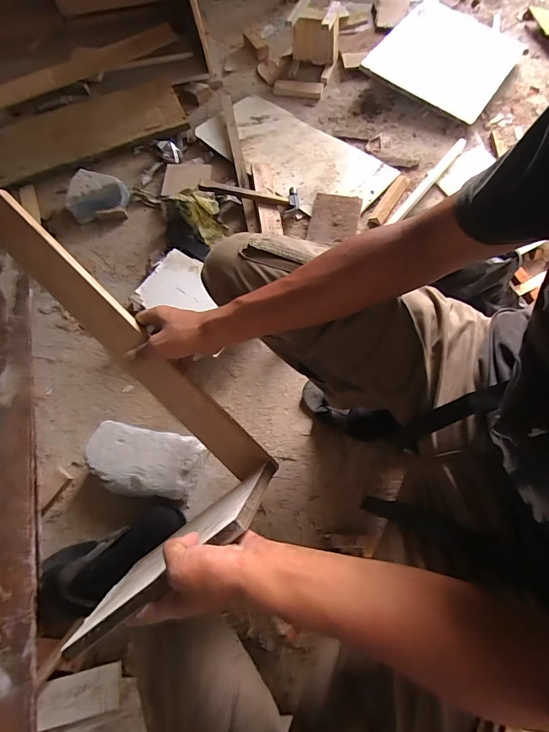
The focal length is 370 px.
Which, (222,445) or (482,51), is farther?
(482,51)

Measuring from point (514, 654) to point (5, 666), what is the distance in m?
0.730

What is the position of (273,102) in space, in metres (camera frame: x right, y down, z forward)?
(-0.002, -0.817, 1.060)

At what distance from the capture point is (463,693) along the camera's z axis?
0.908ft

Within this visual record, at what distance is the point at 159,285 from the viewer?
80.7 centimetres

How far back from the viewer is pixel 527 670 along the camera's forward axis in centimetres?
26.1

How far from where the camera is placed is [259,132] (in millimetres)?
1018

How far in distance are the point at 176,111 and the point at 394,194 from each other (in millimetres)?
686

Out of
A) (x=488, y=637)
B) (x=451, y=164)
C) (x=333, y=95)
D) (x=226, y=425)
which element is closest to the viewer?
(x=488, y=637)

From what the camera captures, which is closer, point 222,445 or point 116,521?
point 222,445

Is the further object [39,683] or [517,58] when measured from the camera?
[517,58]

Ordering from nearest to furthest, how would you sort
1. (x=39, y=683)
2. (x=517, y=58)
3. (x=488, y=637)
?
(x=488, y=637), (x=39, y=683), (x=517, y=58)

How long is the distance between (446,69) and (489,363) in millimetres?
1309

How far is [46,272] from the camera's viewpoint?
0.491 metres

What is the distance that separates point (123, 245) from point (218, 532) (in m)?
0.811

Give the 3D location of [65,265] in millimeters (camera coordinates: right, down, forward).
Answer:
(-268, -133, 486)

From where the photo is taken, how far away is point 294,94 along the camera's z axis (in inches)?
41.25

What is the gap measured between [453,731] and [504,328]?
359mm

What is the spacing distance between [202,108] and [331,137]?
42.3 cm

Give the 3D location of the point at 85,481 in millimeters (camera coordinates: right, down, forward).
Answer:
(-364, 218, 774)

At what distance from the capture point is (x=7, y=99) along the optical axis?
113.3 cm

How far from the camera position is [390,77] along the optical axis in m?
1.065

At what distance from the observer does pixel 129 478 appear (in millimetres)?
701
